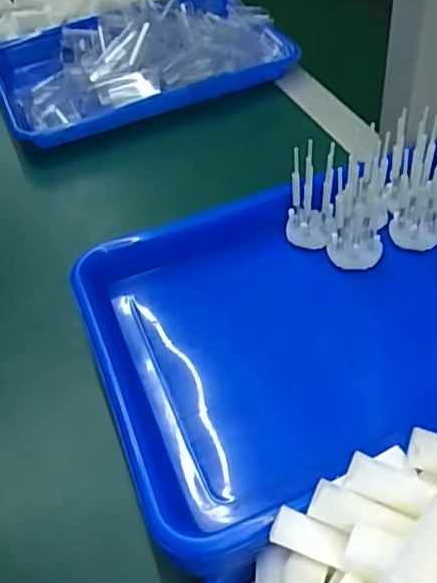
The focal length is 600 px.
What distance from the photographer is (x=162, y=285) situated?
46.5 cm

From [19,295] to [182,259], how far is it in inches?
12.65

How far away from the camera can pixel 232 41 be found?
75.9 cm

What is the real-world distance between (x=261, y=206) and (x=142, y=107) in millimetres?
290

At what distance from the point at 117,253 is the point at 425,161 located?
0.775 ft

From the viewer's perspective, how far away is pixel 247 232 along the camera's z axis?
1.532 feet

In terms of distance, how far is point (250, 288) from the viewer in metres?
0.475

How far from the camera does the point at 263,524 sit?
28.0 centimetres

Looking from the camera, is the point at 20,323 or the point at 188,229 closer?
the point at 188,229

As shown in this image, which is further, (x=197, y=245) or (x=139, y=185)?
(x=139, y=185)

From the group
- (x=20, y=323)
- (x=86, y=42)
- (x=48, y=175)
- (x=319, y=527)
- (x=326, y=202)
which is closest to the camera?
(x=319, y=527)

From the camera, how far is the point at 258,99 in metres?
0.714

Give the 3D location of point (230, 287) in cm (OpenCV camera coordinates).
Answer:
(1.0, -0.2, 47.5)

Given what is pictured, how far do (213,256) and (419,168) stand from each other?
0.166m

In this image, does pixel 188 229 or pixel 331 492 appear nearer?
pixel 331 492

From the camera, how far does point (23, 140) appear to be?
0.661 metres

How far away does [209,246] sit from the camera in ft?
1.519

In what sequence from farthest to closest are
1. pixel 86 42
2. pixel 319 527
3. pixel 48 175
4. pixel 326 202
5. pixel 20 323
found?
pixel 86 42
pixel 20 323
pixel 48 175
pixel 326 202
pixel 319 527

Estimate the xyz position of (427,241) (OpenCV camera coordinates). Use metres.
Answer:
(0.154, -0.036, 0.444)

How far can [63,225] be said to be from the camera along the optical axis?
66.5cm

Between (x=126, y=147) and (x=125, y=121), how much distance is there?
1.34 inches

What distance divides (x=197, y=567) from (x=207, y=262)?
240mm

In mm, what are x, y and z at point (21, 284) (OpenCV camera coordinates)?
(-227, -7, 706)
